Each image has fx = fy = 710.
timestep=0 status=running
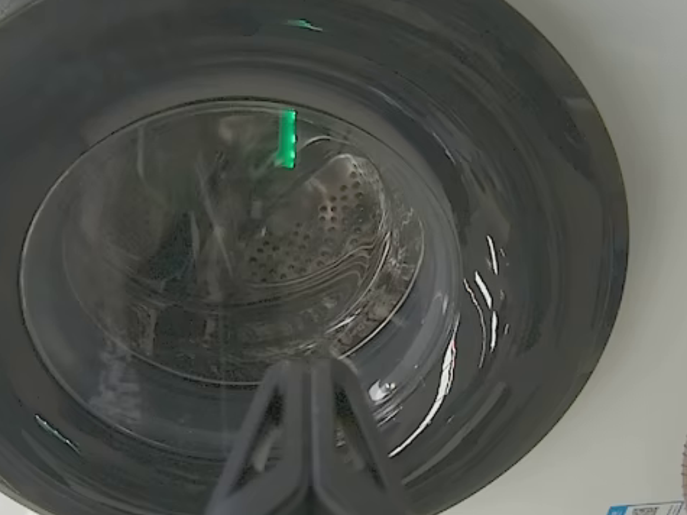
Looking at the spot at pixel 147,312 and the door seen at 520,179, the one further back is the spot at pixel 147,312.
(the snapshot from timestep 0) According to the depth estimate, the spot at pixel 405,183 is 45 centimetres from the camera.
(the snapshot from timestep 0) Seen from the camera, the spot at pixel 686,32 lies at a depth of 41 centimetres.
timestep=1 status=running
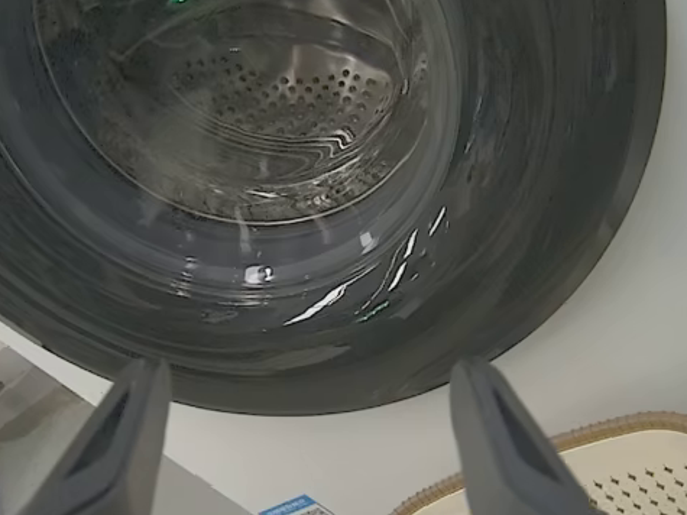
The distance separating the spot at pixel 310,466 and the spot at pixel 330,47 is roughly 36 centimetres.
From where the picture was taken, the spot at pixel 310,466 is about 61 centimetres away.
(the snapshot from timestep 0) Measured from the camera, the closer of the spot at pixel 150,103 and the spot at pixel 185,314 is the spot at pixel 150,103.
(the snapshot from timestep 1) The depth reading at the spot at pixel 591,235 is 39 centimetres.
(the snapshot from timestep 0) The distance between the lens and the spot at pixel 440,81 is 37 centimetres.
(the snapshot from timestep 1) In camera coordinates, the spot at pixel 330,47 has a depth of 42 centimetres.
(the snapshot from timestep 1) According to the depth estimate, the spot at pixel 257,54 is 42 centimetres from the camera.
